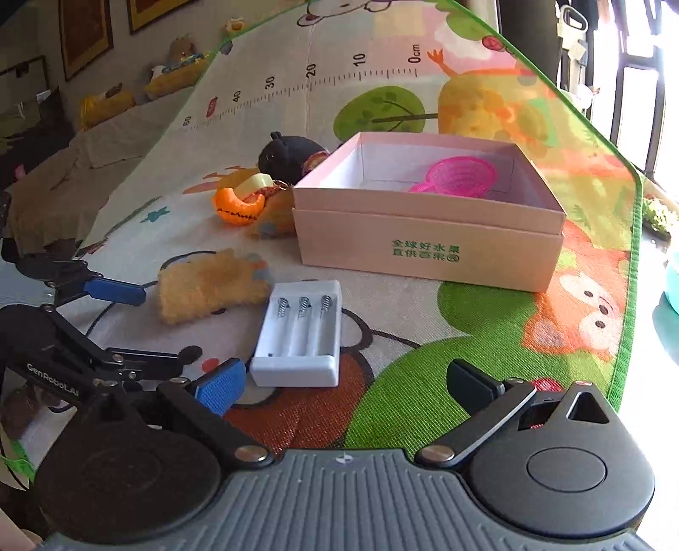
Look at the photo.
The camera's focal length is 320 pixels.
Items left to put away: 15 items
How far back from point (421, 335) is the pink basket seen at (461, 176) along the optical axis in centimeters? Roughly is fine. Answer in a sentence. The depth gap between point (421, 335) and the farther pink basket seen at (461, 176) is 13cm.
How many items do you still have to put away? I still have 15 items to put away.
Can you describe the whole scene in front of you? A colourful mat printed with cartoon animals and plants is spread out in front of your gripper. On it are a pale pink box with a bright pink item inside, a white battery holder, a fuzzy tan object and a few small toys. Behind it, a covered sofa and framed pictures on the wall are visible on the left, with bright light coming in on the right.
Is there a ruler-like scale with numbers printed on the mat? Yes, there is.
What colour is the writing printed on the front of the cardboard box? Green.
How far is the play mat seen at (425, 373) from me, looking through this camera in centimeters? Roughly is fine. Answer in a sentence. The play mat seen at (425, 373) appears at a camera distance of 17cm.
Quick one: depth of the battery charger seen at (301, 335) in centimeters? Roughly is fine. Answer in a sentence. The scene depth at the battery charger seen at (301, 335) is 19cm.
